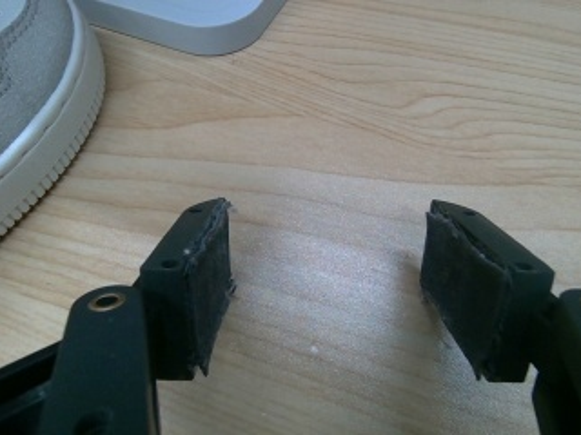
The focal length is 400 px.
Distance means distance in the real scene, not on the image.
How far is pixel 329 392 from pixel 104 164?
9.6 centimetres

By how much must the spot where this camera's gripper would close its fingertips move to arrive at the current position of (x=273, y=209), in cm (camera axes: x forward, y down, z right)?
(0.6, -0.9, -1.5)

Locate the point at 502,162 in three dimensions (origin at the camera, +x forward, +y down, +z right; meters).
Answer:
(0.126, -0.018, 0.069)

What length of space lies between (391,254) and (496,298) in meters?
0.046

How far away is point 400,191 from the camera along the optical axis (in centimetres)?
12.1

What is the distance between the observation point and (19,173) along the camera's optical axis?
10.9cm

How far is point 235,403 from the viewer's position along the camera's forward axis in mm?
93

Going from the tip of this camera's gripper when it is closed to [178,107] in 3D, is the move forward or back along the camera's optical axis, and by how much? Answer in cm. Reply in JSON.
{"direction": "forward", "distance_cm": 2.6}

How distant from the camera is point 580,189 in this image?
0.122 m

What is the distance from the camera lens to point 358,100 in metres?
0.140

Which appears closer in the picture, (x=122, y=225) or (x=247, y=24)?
(x=122, y=225)

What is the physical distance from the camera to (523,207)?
0.388ft

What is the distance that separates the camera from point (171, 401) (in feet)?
0.304

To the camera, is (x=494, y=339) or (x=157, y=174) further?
(x=157, y=174)

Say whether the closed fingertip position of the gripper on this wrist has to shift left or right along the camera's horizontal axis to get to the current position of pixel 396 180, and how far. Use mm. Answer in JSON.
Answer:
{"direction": "right", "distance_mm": 23}

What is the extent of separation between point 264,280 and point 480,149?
83 mm

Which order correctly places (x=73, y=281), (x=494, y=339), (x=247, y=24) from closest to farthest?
(x=494, y=339)
(x=73, y=281)
(x=247, y=24)

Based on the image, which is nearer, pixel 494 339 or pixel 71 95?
pixel 494 339

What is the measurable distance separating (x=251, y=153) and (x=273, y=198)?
0.019 metres

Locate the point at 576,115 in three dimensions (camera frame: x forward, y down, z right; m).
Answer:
(0.137, -0.036, 0.101)

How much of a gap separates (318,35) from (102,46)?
0.279ft

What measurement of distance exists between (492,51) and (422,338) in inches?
4.68

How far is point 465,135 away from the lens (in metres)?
0.132

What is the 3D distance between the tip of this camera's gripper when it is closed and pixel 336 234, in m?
0.004

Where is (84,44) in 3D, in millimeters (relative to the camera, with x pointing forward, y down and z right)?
(126, -55, -66)

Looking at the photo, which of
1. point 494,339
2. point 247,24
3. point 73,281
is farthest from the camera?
point 247,24

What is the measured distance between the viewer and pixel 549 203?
0.390 feet
